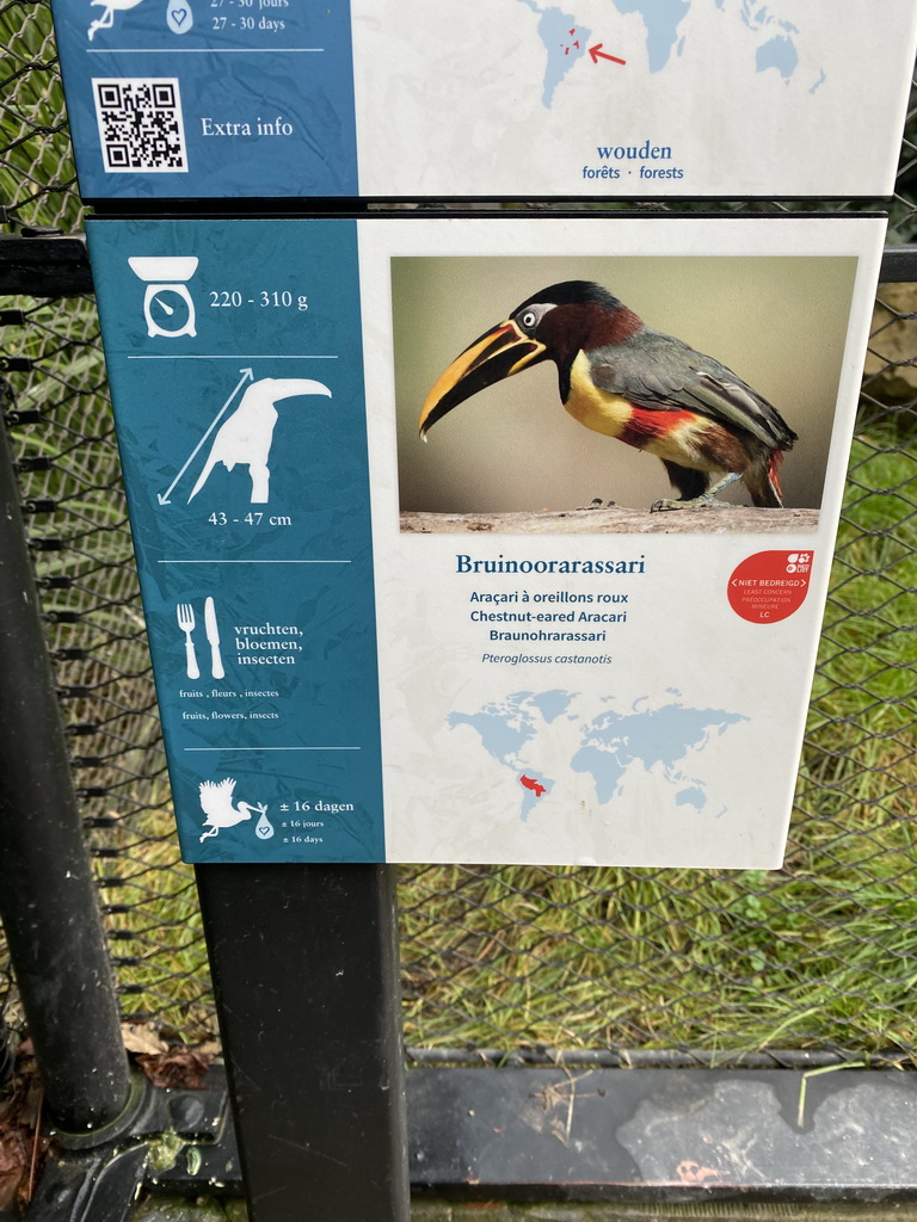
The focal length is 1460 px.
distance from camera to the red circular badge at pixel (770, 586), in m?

0.454 m

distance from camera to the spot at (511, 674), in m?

0.468 m

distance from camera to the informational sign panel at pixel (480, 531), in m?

0.447 m

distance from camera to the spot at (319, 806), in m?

0.493 m

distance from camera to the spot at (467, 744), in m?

0.481 m

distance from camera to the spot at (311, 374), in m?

0.431 m

